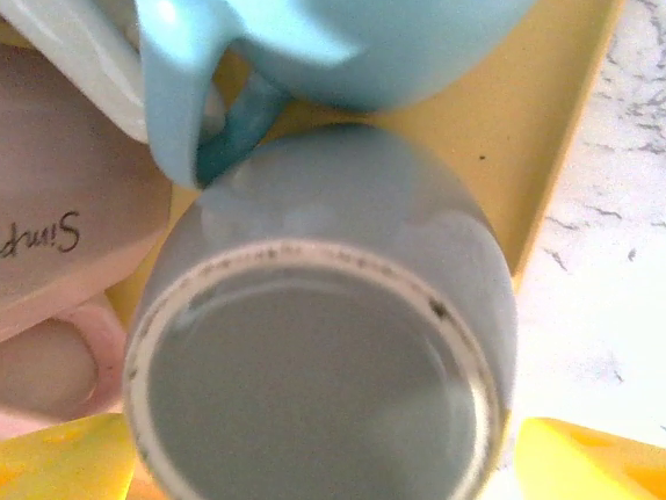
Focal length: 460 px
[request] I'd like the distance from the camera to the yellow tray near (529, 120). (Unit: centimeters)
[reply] 14cm
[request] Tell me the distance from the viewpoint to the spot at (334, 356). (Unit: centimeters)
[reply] 6cm
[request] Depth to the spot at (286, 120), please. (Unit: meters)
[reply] 0.15m
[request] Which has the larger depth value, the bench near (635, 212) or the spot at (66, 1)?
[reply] the bench near (635, 212)
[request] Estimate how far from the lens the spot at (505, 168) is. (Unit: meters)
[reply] 0.15m
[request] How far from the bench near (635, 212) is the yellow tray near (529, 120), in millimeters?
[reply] 48mm
